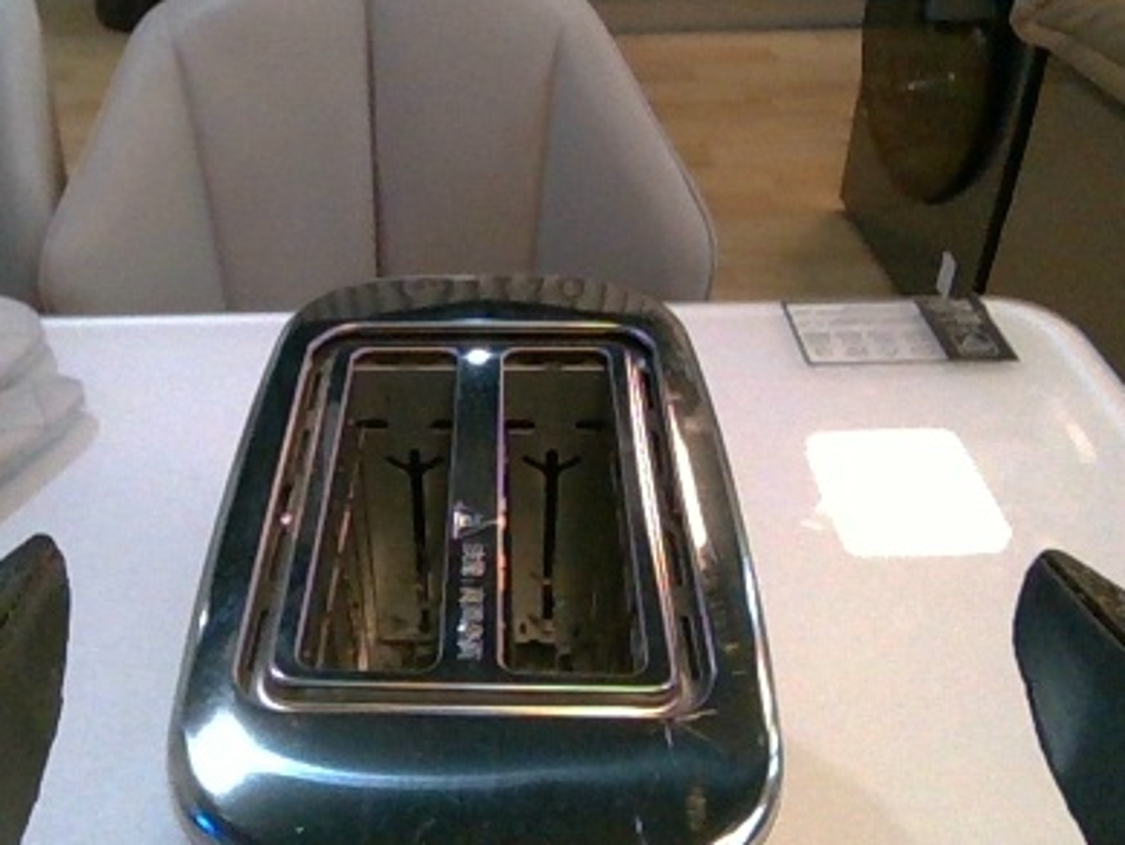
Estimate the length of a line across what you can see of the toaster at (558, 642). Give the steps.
True size ≈ 15.2 cm
Opposite edges: (186, 642), (764, 642)
Size in the image = 764 - 186 = 578 px
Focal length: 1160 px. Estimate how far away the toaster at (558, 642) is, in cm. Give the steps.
Depth = focal length · true size / size in the image = 1160 · 15.2 / 578 = 30.5 cm
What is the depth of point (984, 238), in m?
1.85
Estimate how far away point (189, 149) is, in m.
0.88
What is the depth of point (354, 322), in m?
0.43
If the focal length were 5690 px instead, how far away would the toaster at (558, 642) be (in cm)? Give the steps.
Depth = focal length · true size / size in the image = 5690 · 15.2 / 578 = 149.6 cm
